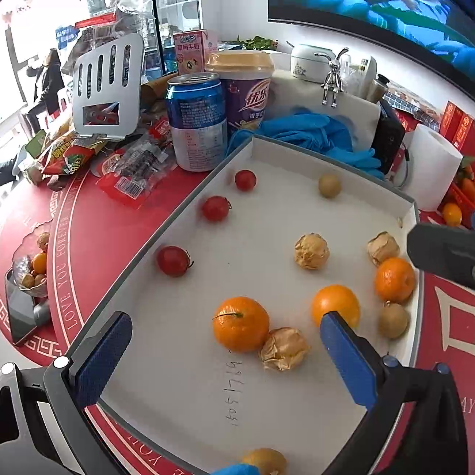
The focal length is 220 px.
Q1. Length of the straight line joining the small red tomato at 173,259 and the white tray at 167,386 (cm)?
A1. 9.2 cm

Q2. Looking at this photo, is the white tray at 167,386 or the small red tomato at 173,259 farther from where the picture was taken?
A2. the small red tomato

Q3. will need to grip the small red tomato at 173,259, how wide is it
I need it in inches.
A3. 1.0 in

